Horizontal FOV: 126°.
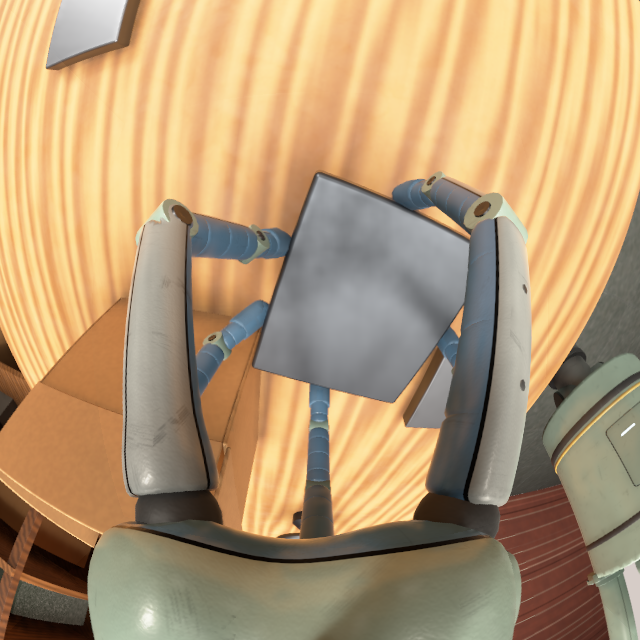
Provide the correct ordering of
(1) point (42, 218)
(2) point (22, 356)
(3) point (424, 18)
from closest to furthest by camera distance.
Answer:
1. (3) point (424, 18)
2. (1) point (42, 218)
3. (2) point (22, 356)

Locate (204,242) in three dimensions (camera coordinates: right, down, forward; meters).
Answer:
(-0.035, -0.023, 0.081)

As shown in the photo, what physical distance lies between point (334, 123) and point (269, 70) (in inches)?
2.85

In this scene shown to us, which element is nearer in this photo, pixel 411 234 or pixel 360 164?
pixel 411 234

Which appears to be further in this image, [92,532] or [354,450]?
[354,450]

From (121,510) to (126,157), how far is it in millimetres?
287

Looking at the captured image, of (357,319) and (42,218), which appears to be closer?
(357,319)

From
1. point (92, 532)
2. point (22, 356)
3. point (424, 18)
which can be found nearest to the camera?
point (424, 18)

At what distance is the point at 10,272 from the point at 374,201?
1.739ft

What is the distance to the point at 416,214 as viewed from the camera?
13.4 centimetres

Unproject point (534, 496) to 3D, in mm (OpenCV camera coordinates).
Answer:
(2708, 2228, 2473)

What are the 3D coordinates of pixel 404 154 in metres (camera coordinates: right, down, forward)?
(0.070, -0.137, 0.207)

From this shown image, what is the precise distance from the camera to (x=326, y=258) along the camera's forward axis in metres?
0.147

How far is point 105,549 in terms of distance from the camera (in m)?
0.023

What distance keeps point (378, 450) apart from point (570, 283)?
1.210 ft

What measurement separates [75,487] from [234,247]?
0.565ft

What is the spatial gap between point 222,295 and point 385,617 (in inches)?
11.49

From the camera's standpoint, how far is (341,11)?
13.8 centimetres

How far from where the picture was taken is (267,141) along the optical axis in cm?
20.5

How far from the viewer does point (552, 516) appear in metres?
2.185

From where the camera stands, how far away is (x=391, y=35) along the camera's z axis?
149 millimetres

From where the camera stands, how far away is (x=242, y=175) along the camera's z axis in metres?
0.220

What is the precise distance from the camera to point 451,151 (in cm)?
20.1
